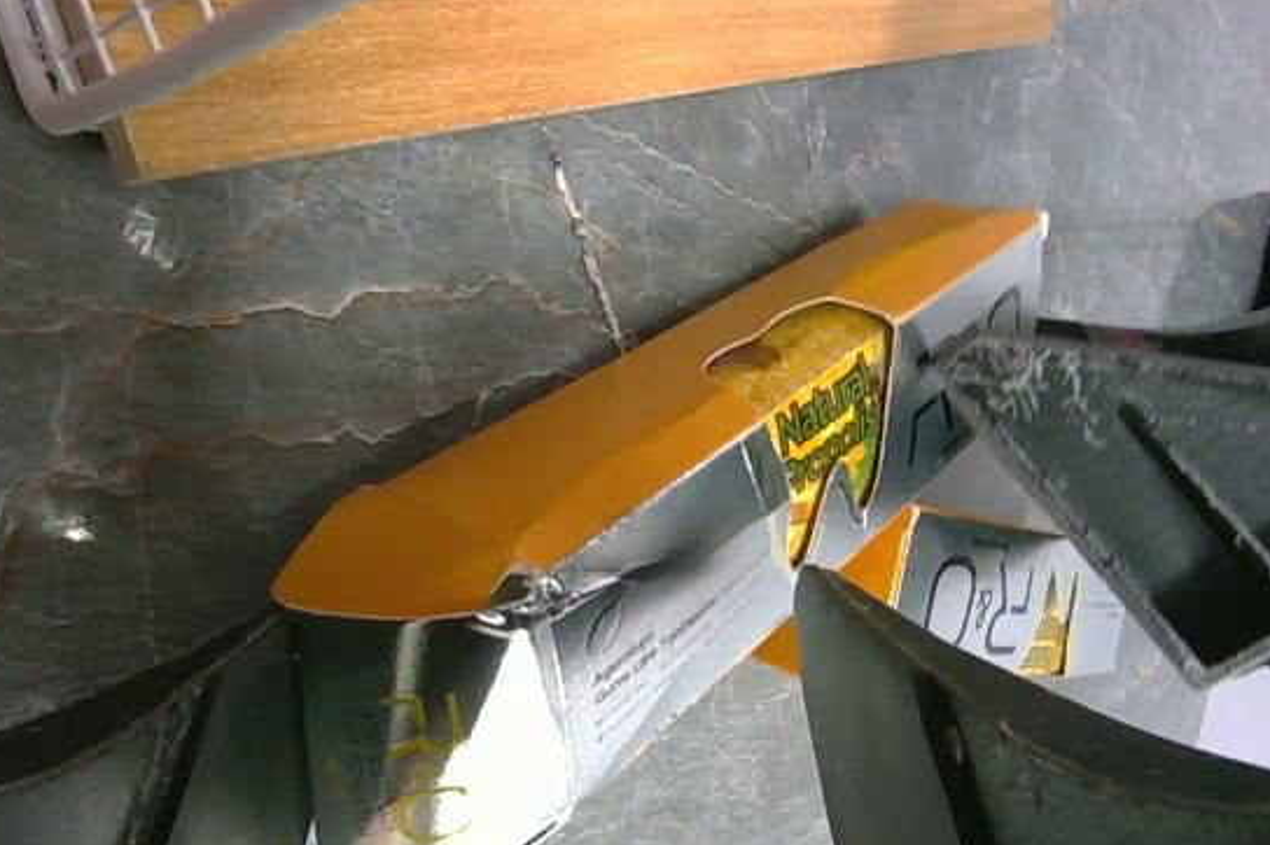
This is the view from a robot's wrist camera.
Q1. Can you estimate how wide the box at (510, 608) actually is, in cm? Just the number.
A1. 5.7

